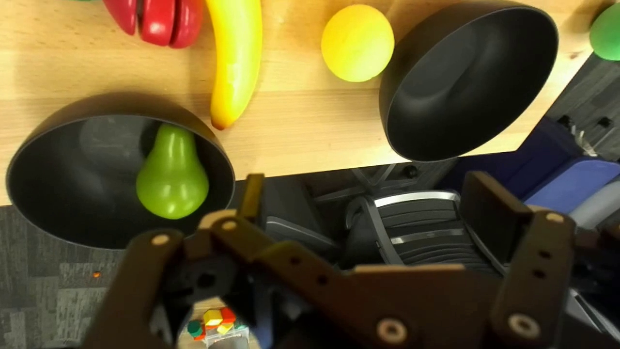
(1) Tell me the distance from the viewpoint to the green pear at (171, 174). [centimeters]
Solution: around 31.1 centimeters
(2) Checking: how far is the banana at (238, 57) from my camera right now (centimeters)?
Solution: around 26.1 centimeters
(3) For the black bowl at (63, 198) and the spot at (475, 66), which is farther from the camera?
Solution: the spot at (475, 66)
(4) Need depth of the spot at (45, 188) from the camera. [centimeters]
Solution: around 29.8 centimeters
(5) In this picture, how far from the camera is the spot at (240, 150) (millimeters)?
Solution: around 369 millimeters
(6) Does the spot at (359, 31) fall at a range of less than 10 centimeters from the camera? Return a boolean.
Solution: false
